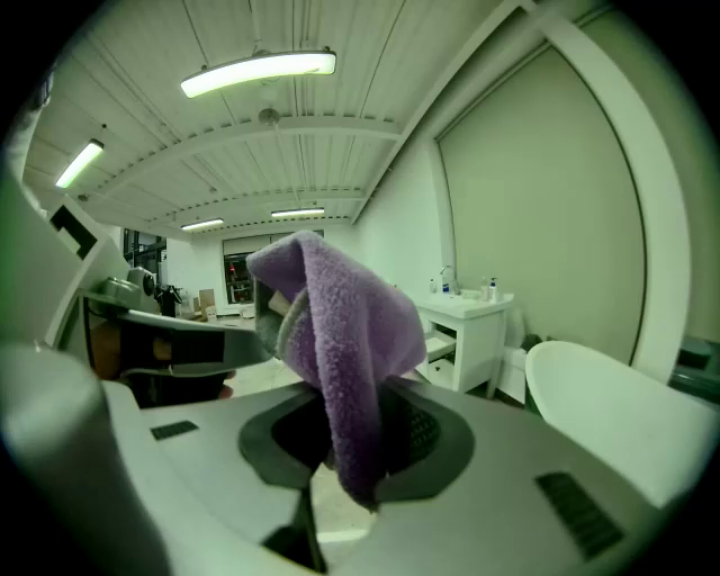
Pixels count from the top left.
| the sink cabinet at (470, 331) depth (from camera) | 3 ft |
| front-most of the purple cloth at (343, 336), point (468, 285) | the purple cloth at (343, 336) |
| depth at point (362, 197) | 11 ft |
| point (289, 222) camera range | 15 ft |
| real distance the sink cabinet at (470, 331) to point (289, 222) | 17 ft |
| less depth (point (253, 221) vs point (287, 171)) | point (287, 171) |
| point (252, 324) camera range | 12 ft |
| real distance the purple cloth at (343, 336) to point (253, 221) | 18 ft |
